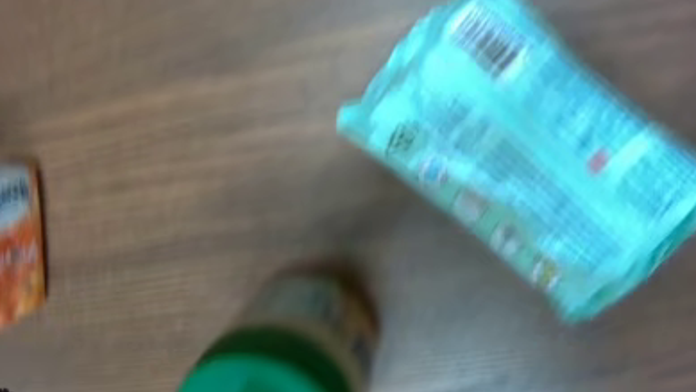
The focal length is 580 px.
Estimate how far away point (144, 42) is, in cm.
26.4
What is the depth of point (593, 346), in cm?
24.5
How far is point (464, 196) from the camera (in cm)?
22.0
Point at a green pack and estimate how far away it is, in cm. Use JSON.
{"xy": [496, 124], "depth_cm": 21.0}
